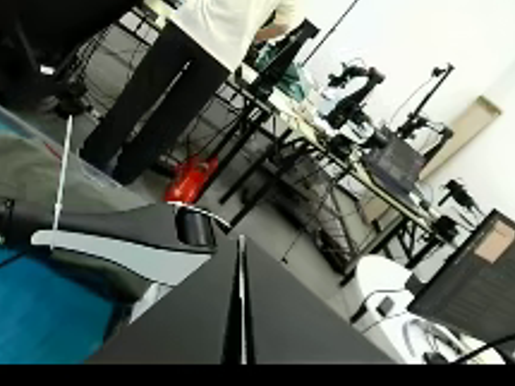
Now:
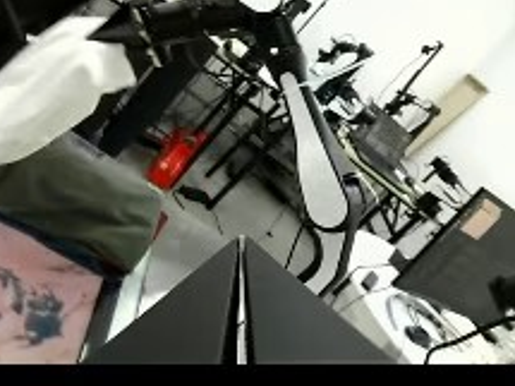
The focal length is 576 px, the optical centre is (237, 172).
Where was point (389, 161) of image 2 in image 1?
[403, 185]
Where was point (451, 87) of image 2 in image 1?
[463, 109]
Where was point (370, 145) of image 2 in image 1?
[383, 168]
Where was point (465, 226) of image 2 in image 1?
[480, 249]
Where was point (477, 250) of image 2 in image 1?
[493, 273]
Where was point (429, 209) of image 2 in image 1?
[446, 233]
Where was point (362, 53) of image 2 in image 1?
[372, 78]
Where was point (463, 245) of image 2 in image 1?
[478, 269]
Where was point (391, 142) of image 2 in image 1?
[405, 166]
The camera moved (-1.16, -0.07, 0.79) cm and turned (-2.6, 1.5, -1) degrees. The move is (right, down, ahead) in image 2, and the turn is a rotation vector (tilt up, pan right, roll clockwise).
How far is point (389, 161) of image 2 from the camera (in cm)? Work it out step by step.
Match in image 1: (403, 185)
Lens distortion: small
Corrected for the turn = (403, 185) rotated by (2.6, -1.5, 1) degrees = (387, 162)
Shift in x = 387 − 389 = -2 px, too small to triangulate
Depth by eye ≈ 303.1 cm
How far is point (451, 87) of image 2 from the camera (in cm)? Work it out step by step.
Match in image 1: (463, 109)
Lens distortion: small
Corrected for the turn = (463, 109) rotated by (2.6, -1.5, 1) degrees = (448, 87)
Shift in x = 448 − 451 = -3 px, too small to triangulate
Depth by eye ≈ 429.4 cm
